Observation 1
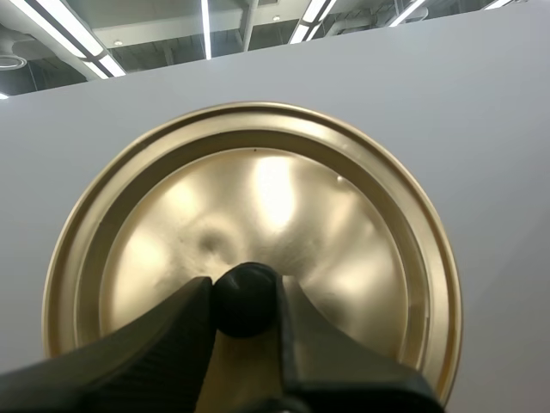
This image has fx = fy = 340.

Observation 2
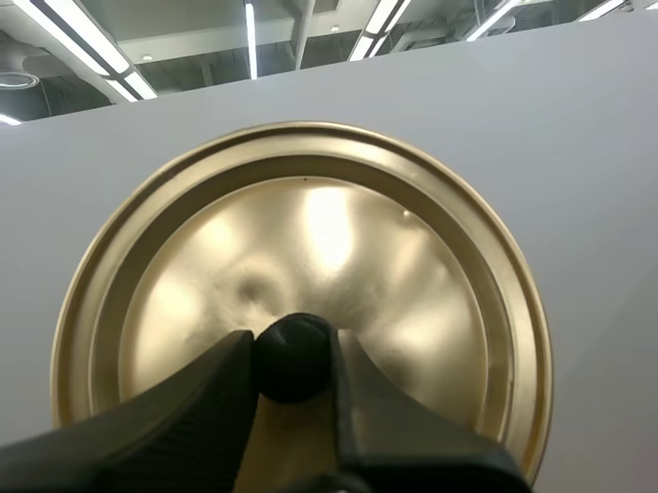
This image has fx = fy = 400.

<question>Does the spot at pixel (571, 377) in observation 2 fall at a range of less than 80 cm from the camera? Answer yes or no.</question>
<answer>Yes</answer>
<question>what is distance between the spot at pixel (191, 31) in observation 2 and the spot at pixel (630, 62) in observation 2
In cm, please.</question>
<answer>I get 251.3 cm.</answer>
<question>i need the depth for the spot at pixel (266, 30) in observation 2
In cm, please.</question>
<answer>I'd estimate 247.5 cm.</answer>
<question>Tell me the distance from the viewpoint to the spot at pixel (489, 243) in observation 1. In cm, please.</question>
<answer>Roughly 50.2 cm from the viewpoint.</answer>
